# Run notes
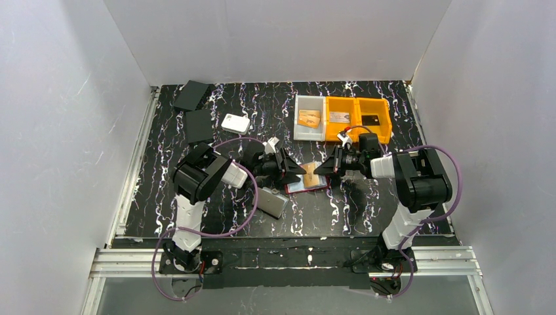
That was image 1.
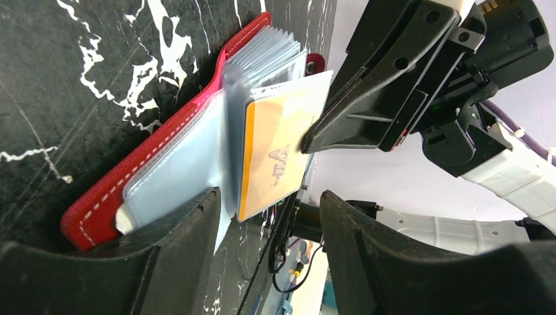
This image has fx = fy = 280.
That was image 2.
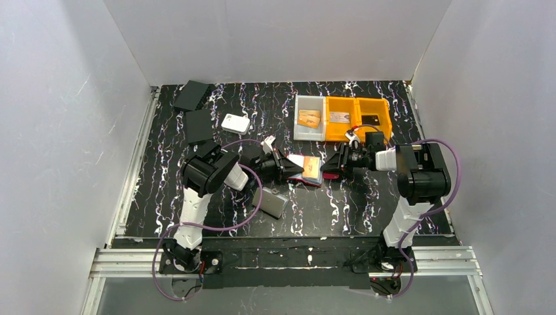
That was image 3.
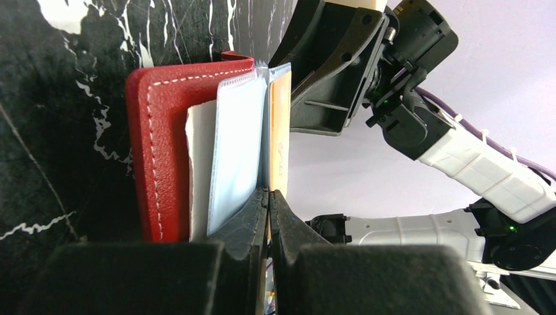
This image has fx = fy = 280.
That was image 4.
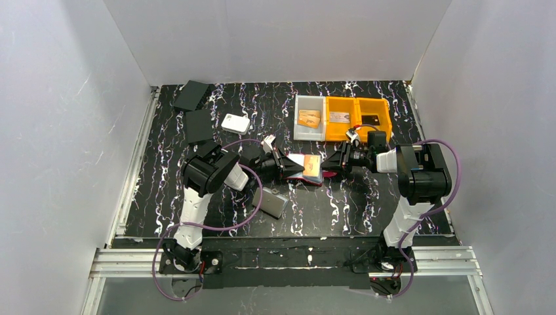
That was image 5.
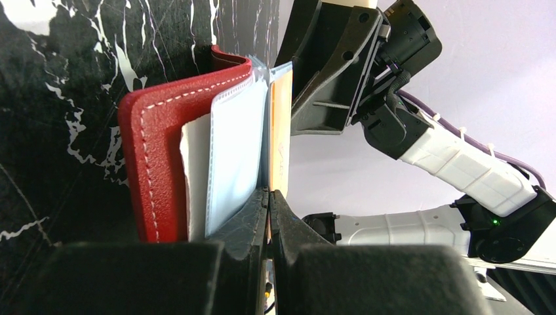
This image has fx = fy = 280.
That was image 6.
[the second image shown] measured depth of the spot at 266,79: 13.5 cm
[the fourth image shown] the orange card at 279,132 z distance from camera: 14.3 cm
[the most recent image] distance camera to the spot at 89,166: 8.6 cm
